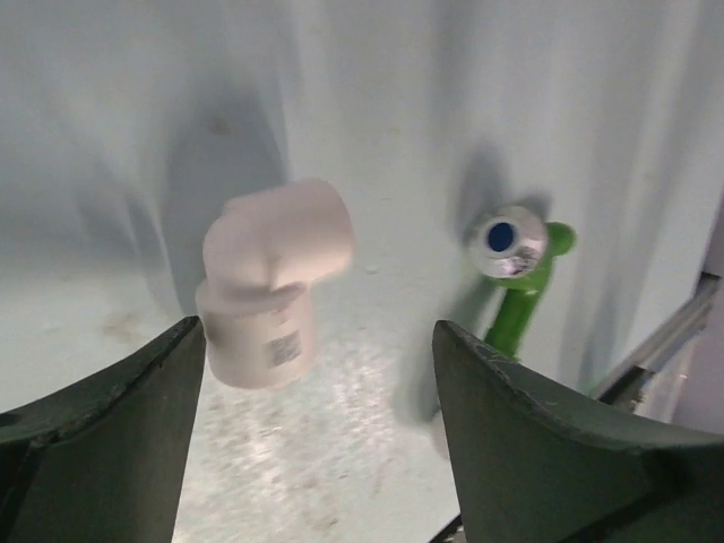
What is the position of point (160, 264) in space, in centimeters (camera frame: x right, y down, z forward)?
(-6.5, -0.2, 15.3)

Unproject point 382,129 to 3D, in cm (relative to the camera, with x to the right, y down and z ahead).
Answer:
(0.8, -5.7, 19.7)

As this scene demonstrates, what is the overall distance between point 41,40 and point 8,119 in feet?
0.07

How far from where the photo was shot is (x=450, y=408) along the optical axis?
0.421 ft

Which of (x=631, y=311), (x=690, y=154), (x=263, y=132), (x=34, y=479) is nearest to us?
(x=34, y=479)

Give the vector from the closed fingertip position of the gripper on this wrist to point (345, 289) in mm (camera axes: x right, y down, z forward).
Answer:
(6, -10, 64)

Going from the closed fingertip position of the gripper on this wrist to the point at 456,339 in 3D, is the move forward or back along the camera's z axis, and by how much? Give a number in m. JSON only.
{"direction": "back", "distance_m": 0.022}

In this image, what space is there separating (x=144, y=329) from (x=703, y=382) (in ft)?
2.66

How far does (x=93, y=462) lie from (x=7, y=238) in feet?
0.26

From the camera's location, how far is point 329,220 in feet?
0.47

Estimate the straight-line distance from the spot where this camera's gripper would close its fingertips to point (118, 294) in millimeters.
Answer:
64

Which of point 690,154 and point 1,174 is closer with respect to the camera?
point 1,174

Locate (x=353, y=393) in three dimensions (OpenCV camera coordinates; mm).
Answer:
(-5, 60, 241)

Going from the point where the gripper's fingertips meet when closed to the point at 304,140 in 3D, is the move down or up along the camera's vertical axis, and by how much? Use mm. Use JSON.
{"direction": "up", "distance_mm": 65}

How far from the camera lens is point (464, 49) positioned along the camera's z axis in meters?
0.21

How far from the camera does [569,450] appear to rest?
69mm

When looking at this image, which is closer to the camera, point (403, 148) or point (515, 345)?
point (403, 148)

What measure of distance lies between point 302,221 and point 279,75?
2.15 inches

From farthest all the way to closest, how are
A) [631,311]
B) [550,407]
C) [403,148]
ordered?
[631,311] > [403,148] > [550,407]

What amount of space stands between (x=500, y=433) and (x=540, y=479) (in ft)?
0.05

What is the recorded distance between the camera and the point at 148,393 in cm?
9.8

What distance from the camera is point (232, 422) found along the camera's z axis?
195mm

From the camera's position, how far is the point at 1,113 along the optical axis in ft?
0.37

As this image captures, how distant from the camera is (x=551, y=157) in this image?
0.29 metres

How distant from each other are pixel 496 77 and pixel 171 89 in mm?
156

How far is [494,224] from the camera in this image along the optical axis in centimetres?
24.6
